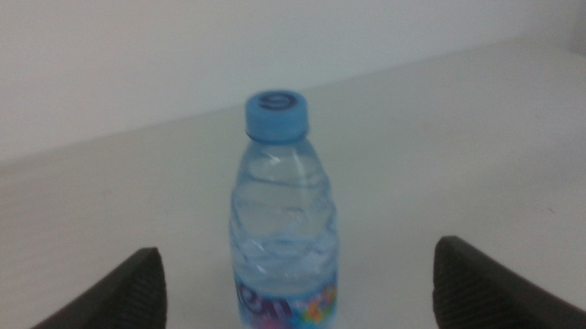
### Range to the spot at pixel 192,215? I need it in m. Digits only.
0.406

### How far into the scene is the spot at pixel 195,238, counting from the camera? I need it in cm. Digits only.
37.8

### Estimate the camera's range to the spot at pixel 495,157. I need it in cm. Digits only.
46.5

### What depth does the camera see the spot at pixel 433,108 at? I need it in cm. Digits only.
56.7

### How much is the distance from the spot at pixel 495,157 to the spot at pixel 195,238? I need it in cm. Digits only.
31.4

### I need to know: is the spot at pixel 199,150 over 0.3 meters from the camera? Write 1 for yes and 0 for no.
1

